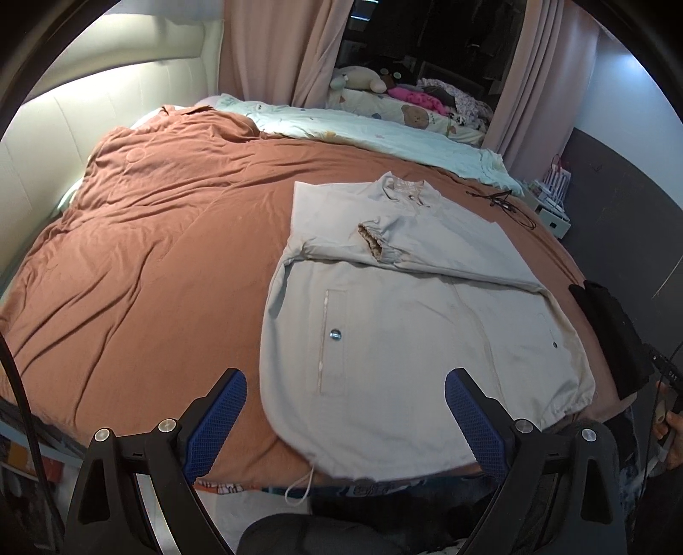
> how far away is the point at (327, 379) from the point at (513, 291)
[m] Leave out the unit.
0.455
> How much distance separates the camera from the point at (446, 171), in m? Leave out the unit.
0.940
> Which one is farther, camera-wise: the point at (227, 398) or the point at (395, 439)?
point at (395, 439)
> Tell me the distance between the camera and the point at (513, 291). [m] Leave out the unit.
0.486
> What is the depth value of the point at (327, 379), in m? Leave out the unit.
0.277
> does the point at (443, 435) sit further than 0.1 m away from the lens
Reply YES or NO.
YES
